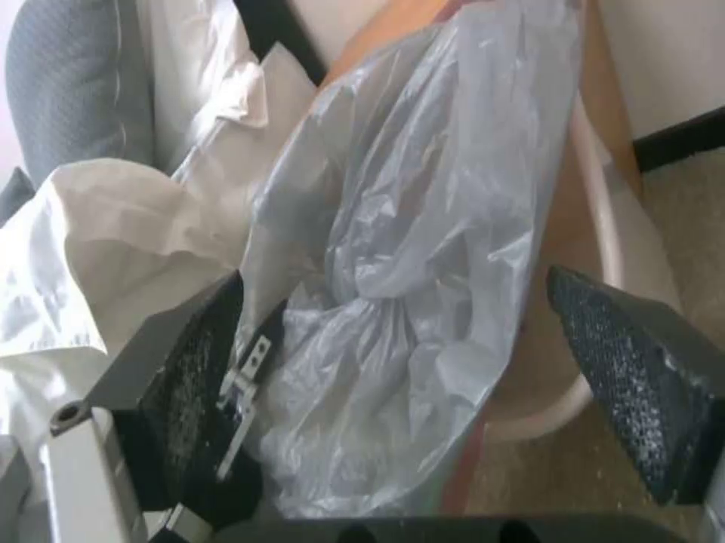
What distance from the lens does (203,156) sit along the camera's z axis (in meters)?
0.423

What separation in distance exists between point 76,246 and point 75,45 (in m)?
0.266

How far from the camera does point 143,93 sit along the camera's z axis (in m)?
0.452

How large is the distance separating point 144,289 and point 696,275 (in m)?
0.693

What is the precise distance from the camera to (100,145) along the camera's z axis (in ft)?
1.396

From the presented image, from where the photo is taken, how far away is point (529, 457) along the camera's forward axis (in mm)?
555

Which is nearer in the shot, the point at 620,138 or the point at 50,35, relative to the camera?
the point at 50,35

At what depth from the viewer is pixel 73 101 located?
42.3 centimetres

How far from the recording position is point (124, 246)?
0.950 ft

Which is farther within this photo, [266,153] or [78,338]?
[266,153]

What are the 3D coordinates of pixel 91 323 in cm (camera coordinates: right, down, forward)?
(-19.9, 2.8, 26.7)

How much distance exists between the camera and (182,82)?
0.468 metres

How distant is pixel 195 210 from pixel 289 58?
0.323 meters

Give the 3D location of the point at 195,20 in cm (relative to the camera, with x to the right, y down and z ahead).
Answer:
(-21.5, -24.2, 46.9)

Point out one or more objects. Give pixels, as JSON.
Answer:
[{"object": "bag", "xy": [408, 250]}]

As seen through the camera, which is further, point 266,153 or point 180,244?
point 266,153

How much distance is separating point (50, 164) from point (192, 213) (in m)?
0.224

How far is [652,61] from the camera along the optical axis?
0.566 metres
